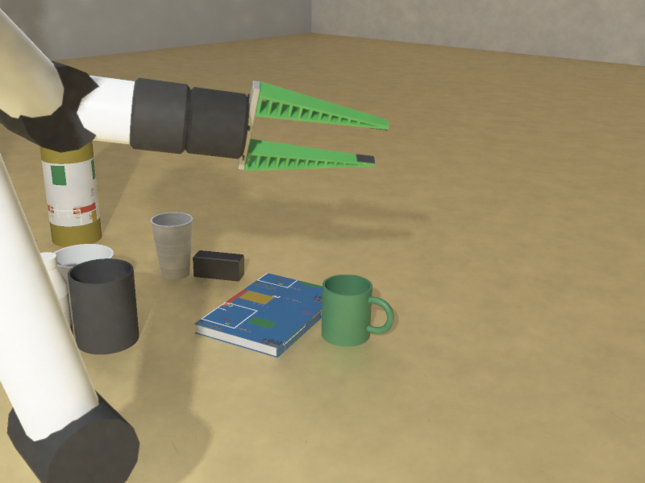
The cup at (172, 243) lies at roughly 112.9 cm from the camera.
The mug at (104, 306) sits 91.6 cm from the camera.
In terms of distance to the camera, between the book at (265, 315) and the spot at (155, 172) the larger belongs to the spot at (155, 172).
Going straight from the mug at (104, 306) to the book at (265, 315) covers 22.7 cm.
